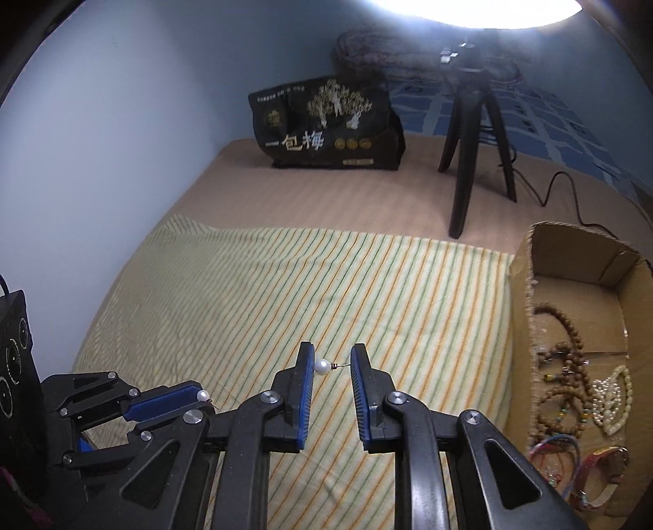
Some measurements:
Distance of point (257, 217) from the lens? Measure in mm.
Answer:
about 339 mm
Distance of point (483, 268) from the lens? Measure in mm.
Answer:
about 206 mm
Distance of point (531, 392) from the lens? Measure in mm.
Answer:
about 93 mm
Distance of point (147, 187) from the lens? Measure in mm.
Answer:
about 404 mm
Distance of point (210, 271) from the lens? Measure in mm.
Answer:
about 300 mm
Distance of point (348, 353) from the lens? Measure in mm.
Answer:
about 199 mm
